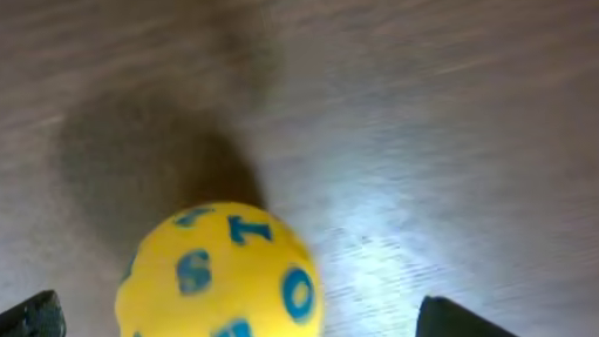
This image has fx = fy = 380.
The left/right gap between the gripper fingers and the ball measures 0.6 cm to the left.
